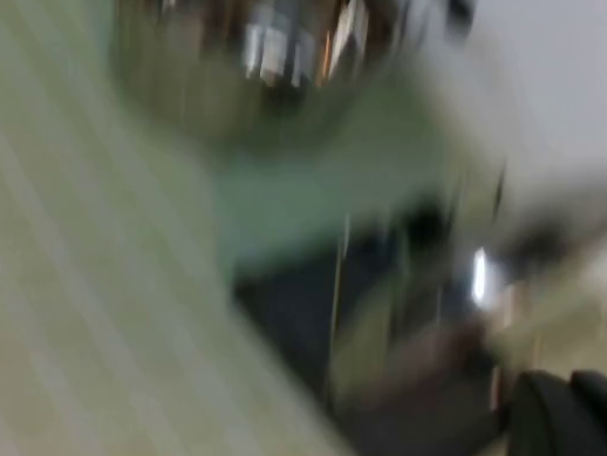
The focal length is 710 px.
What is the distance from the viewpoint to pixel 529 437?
107 mm

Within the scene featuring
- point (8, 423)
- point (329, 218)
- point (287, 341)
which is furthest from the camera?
point (329, 218)

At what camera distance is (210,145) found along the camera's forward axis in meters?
0.543

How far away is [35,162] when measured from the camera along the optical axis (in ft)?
1.713

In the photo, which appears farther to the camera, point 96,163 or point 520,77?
point 520,77

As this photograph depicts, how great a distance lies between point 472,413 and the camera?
0.498 m

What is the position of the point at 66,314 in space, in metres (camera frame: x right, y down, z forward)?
(-0.152, 0.056, 0.454)

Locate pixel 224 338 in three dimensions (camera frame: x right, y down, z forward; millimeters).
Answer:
(-53, 75, 478)

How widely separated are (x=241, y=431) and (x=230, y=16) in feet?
1.070

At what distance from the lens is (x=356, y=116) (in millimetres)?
660

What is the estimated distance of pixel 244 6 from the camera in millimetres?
587

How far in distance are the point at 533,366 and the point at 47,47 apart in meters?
0.469

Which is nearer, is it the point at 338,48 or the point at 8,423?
the point at 8,423

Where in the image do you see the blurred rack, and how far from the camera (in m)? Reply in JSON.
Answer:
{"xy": [403, 407], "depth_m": 0.486}

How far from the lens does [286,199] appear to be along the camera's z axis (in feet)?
1.878

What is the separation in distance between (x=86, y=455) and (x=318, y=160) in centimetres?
31.1

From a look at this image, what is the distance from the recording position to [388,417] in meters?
0.478

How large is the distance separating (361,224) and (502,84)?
7.48 inches
